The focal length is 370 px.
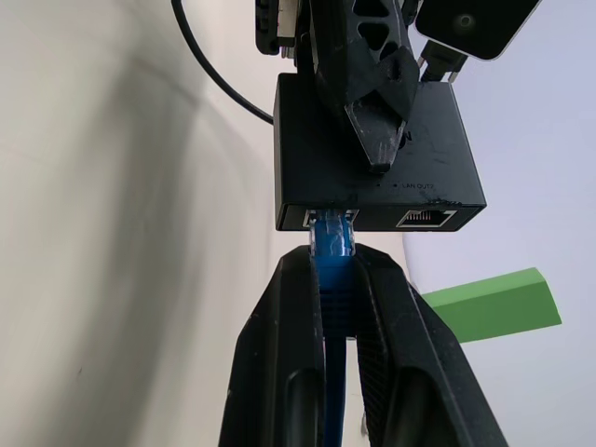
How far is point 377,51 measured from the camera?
0.101m

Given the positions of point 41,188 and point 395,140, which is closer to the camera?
point 395,140

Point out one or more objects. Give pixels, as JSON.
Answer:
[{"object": "blue Ethernet cable", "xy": [333, 237]}]

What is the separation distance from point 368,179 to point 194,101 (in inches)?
6.48

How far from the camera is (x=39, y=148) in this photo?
0.428 ft

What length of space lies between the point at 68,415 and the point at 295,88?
0.403 feet

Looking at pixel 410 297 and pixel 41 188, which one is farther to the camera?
pixel 41 188

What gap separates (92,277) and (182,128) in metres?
0.105

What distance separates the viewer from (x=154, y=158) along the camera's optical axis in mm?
182

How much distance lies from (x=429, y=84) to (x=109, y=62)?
0.148 metres

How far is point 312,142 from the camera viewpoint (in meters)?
0.099

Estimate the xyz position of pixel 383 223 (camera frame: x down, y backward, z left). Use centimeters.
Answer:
(0.0, -9.8, -2.4)

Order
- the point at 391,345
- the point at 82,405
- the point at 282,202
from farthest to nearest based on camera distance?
the point at 82,405 → the point at 282,202 → the point at 391,345

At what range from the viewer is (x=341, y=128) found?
0.098 m

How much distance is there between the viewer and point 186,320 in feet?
0.554

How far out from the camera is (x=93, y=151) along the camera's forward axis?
0.151m

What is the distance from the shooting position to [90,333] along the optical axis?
0.127 m

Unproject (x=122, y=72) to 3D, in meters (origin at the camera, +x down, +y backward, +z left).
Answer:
(-0.075, -0.180, 0.084)
